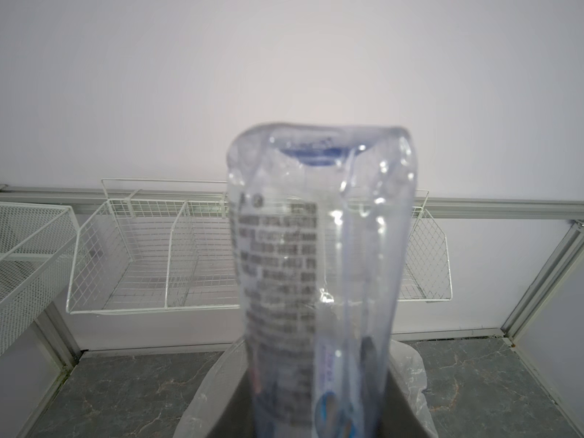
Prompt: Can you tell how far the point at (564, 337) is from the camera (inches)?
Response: Its depth is about 22.4 in.

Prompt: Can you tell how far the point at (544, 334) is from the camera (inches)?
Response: Its depth is about 24.3 in.

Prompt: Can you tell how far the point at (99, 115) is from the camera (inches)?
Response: Its depth is about 15.3 in.

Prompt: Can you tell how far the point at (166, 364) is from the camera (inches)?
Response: Its depth is about 24.0 in.

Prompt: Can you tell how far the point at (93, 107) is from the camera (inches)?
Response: Its depth is about 15.1 in.

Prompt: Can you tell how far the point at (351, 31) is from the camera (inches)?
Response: Its depth is about 13.4 in.

